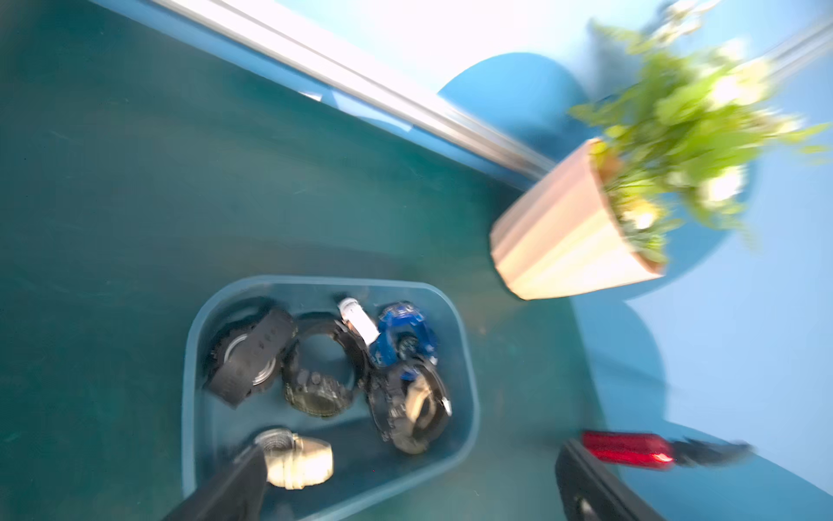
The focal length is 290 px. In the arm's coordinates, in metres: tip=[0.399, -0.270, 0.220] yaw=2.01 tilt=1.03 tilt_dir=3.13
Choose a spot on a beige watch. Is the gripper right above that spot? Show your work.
Beige watch: at (300, 461)
Where the gripper would land: (273, 421)
Error right in the image ≈ 0.009 m
Error up in the image ≈ -0.022 m
Image right, in the arm's axes = (cos(yaw), sin(yaw)) = (cos(2.01), sin(2.01)) = (-0.425, 0.905)
Image up, in the arm's axes = (-sin(yaw), cos(yaw)) = (-0.905, -0.425)
Move = error right × image right + error up × image up = 0.009 × (-0.425, 0.905) + (-0.022) × (-0.905, -0.425) = (0.016, 0.017) m
Target = tip + move = (0.399, -0.270) + (0.016, 0.017) = (0.415, -0.253) m
Distance to move = √(0.016² + 0.017²) = 0.023 m
Lined up (within 0.02 m)? 0.023 ≥ 0.02, so no
